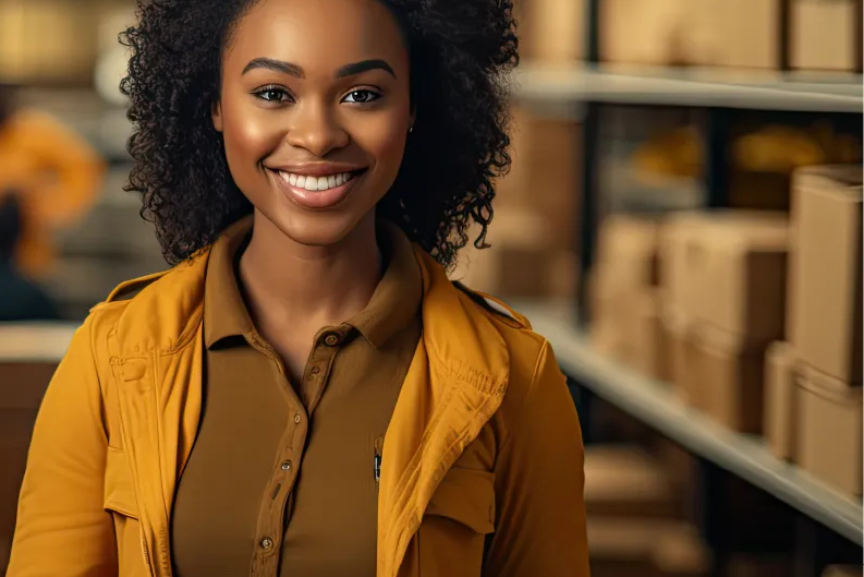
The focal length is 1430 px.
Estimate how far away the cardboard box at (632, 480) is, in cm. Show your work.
Edges: (584, 489), (679, 489)
True size ≈ 23.9 cm
Size in the image = 679 - 584 = 95 px
Distance = focal length × true size / size in the image = 1430 × 23.9 / 95 = 359.8 cm
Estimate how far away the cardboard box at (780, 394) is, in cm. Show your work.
Edges: (782, 341), (779, 458)
True size ≈ 21.1 cm
Size in the image = √((782 - 779)² + (458 - 341)²) = 117 px
Distance = focal length × true size / size in the image = 1430 × 21.1 / 117 = 257.9 cm
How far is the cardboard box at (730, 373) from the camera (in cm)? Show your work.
Edges: (699, 326), (759, 433)
True size ≈ 23.9 cm
Size in the image = √((759 - 699)² + (433 - 326)²) = 123 px
Distance = focal length × true size / size in the image = 1430 × 23.9 / 123 = 277.9 cm
